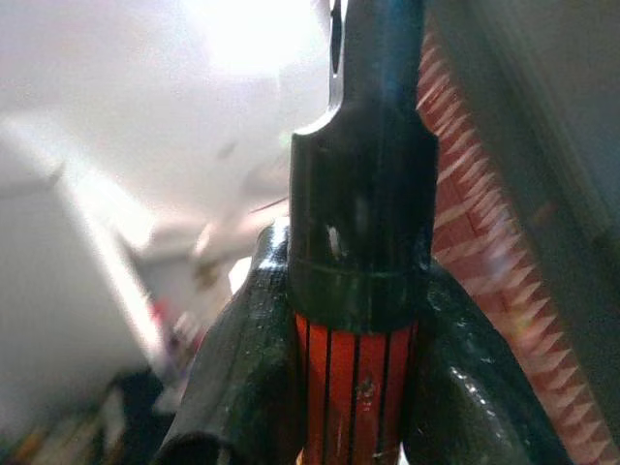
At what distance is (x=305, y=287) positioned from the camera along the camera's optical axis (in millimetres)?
60

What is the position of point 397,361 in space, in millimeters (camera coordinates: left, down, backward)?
(-14, 20, -62)

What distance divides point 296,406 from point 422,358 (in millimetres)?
21

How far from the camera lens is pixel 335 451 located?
6.7 cm

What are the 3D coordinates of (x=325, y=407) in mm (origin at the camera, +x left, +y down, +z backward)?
(-2, 28, -65)

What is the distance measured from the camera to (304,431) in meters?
0.066

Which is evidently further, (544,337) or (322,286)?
(544,337)

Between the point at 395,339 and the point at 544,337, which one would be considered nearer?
the point at 395,339

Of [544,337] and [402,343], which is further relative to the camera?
[544,337]

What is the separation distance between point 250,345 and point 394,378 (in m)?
0.024

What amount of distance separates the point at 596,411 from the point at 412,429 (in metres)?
0.524

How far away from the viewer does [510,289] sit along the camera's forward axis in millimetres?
532

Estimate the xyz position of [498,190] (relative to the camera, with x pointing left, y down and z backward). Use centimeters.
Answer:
(-26.2, -6.1, -54.9)

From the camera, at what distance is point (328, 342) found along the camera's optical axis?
6.1cm

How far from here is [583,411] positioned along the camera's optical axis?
0.453 meters

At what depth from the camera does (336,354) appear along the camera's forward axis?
0.061 meters

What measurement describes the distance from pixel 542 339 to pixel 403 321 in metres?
0.527

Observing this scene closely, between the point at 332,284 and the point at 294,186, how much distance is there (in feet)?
0.051

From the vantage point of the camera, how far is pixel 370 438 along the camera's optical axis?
0.065m

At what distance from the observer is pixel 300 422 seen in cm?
6.3
